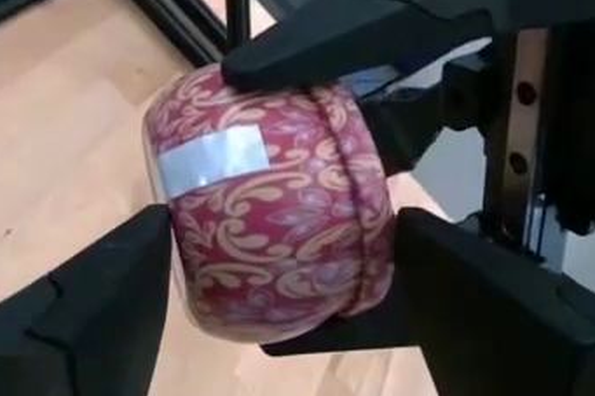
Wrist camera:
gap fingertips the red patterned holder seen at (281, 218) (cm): 1.1
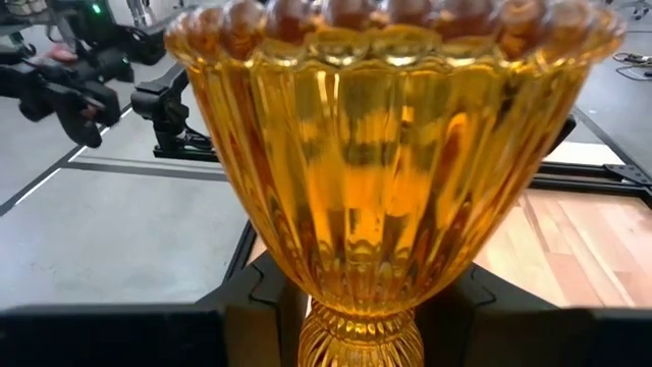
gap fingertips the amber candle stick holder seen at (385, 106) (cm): 6.7
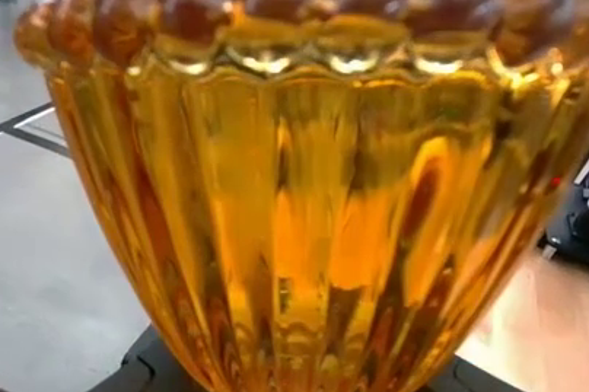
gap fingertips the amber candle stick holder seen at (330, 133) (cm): 6.7
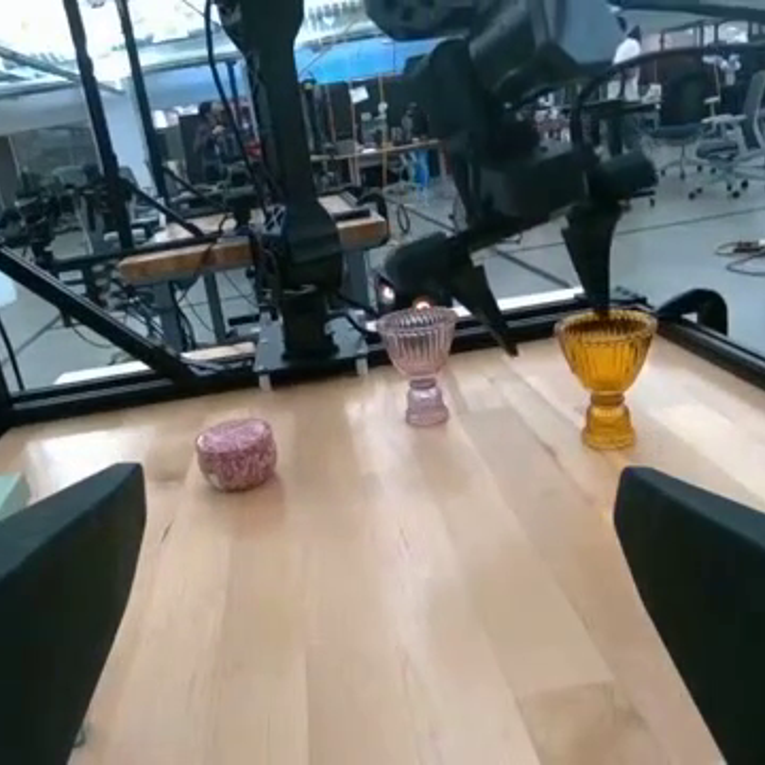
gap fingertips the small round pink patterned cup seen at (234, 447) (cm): 42.5
